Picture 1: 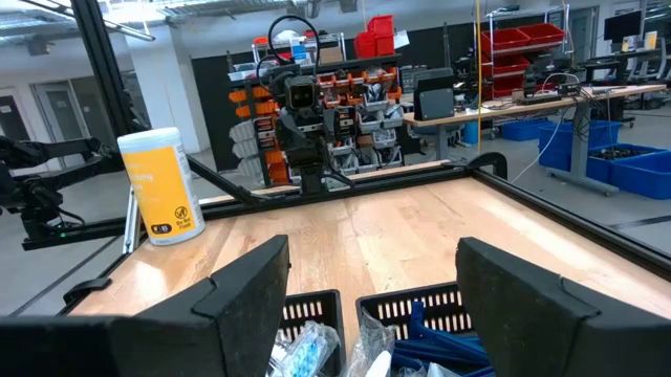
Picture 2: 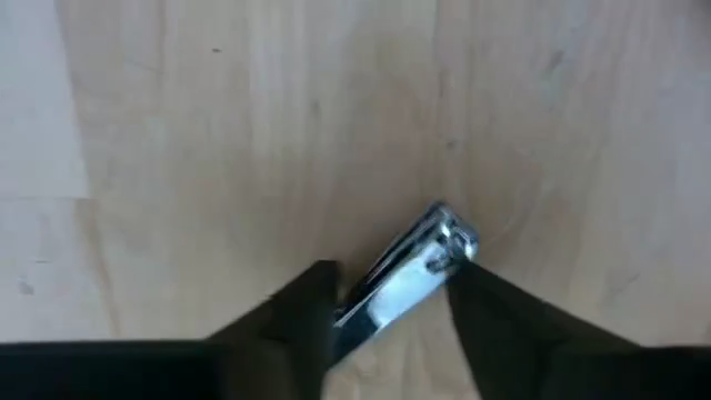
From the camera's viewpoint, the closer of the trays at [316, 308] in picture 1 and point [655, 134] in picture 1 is the trays at [316, 308] in picture 1.
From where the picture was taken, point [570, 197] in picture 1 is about 8.4 feet away.
